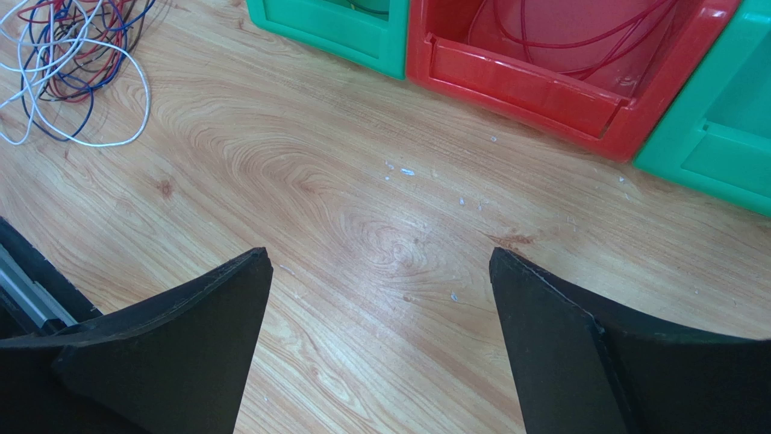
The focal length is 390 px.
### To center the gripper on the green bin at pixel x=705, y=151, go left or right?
The answer is right.

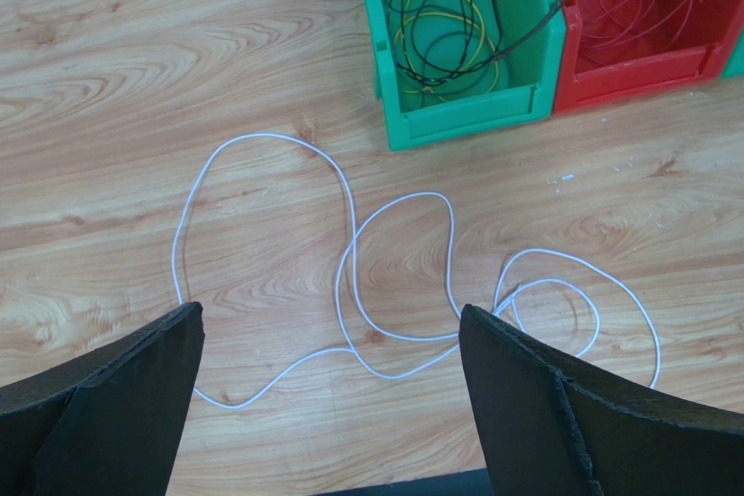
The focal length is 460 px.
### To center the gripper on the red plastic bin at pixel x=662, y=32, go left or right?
The answer is right.

